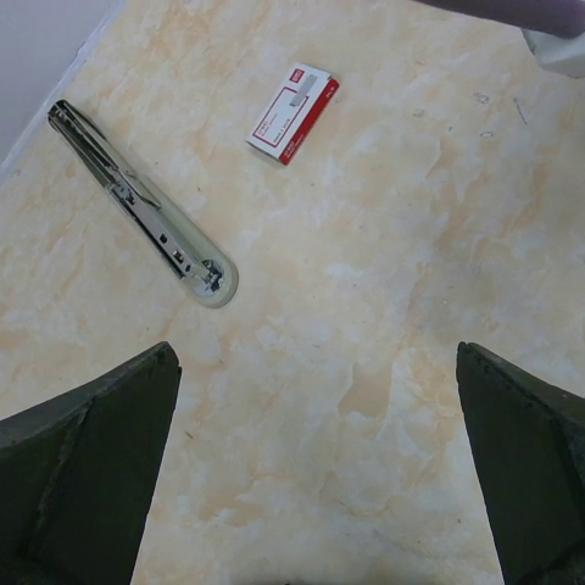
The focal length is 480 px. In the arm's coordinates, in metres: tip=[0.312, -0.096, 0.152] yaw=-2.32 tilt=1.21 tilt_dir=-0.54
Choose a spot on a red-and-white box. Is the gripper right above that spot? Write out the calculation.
Red-and-white box: at (306, 90)
Spot straight below the gripper: (439, 388)
Error right in the image ≈ -0.070 m
Error up in the image ≈ 0.206 m
Image right, in the arm's axes = (cos(yaw), sin(yaw)) = (cos(-2.32), sin(-2.32)) = (-0.681, -0.732)
Image up, in the arm's axes = (-sin(yaw), cos(yaw)) = (0.732, -0.681)
Move = error right × image right + error up × image up = -0.070 × (-0.681, -0.732) + 0.206 × (0.732, -0.681) = (0.198, -0.089) m
New position = tip + move = (0.312, -0.096) + (0.198, -0.089) = (0.510, -0.185) m
Length of the move = √(0.198² + (-0.089)²) = 0.217 m
Lined up (within 0.02 m)? 0.217 ≥ 0.02, so no
